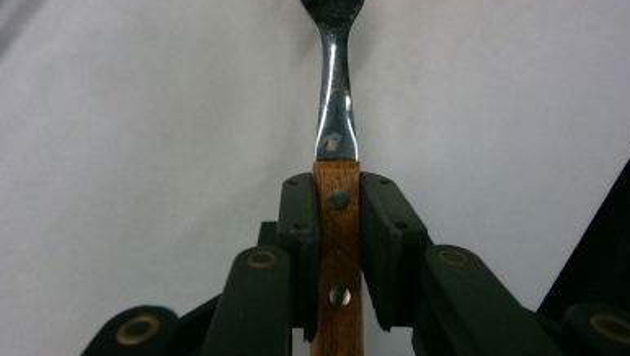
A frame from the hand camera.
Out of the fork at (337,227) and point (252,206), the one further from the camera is point (252,206).
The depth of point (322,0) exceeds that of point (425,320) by 2.5 cm.
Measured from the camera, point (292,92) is 12.9 cm away.
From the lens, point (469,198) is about 12.4 cm away.
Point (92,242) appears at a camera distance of 12.1 cm.
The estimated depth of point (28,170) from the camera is 12.4 cm.
